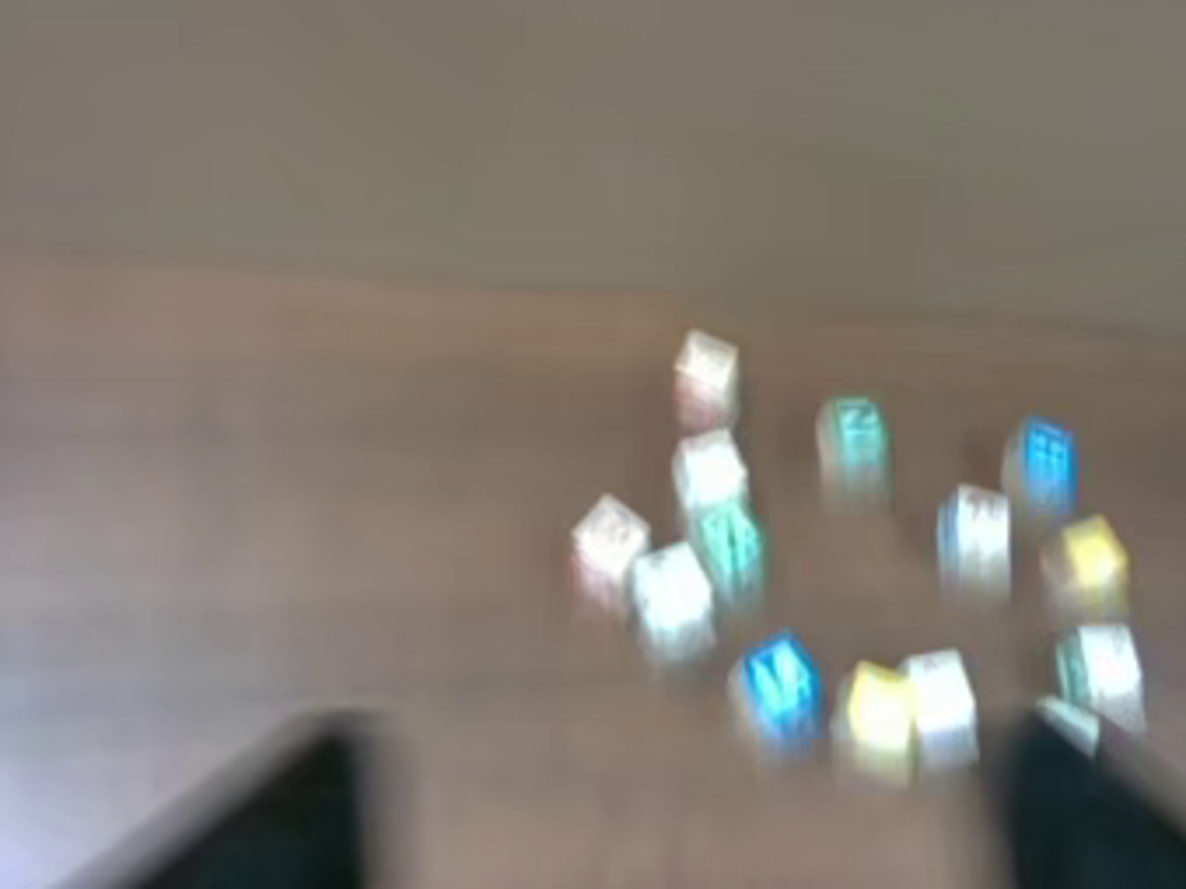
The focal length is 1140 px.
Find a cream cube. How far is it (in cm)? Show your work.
Location: (946, 712)
Edges: (932, 652), (953, 766)
Apparent size = √((953 − 932)² + (766 − 652)²) = 116 px
Real size ≈ 6.1 cm
Depth = focal length × real size / apparent size = 1140 × 6.1 / 116 = 59.9 cm
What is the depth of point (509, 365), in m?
0.68
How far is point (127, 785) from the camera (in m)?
0.51
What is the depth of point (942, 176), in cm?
60.7
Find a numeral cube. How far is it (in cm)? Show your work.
Location: (610, 533)
Edges: (589, 600), (623, 505)
Apparent size = √((623 − 589)² + (600 − 505)²) = 101 px
Real size ≈ 5.7 cm
Depth = focal length × real size / apparent size = 1140 × 5.7 / 101 = 64.3 cm
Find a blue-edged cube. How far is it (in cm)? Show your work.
Location: (774, 677)
Edges: (762, 644), (797, 750)
Apparent size = √((797 − 762)² + (750 − 644)²) = 112 px
Real size ≈ 5.6 cm
Depth = focal length × real size / apparent size = 1140 × 5.6 / 112 = 57.0 cm
